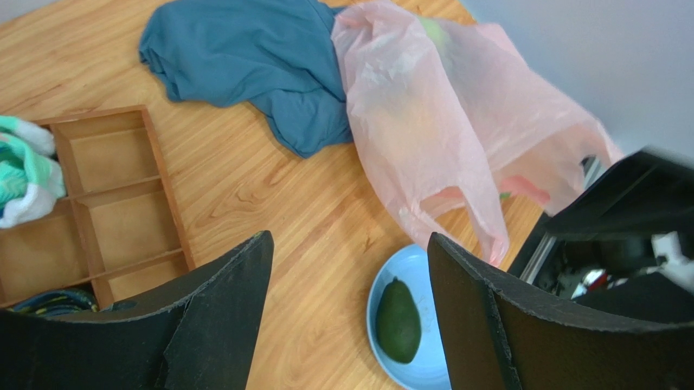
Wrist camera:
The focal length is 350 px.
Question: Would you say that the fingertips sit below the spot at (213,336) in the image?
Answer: No.

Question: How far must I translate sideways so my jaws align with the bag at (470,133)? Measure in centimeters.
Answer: Best guess: 13.6 cm right.

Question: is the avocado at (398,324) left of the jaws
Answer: no

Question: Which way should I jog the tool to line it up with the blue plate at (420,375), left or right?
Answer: Right!

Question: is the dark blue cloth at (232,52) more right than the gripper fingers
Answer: no

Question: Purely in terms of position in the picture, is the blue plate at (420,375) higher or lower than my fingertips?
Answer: The blue plate at (420,375) is lower in the picture.

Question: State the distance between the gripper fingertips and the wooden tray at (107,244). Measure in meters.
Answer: I estimate 0.362 m.

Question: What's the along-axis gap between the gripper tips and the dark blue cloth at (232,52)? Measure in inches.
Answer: 13.9 in from the fingertips.

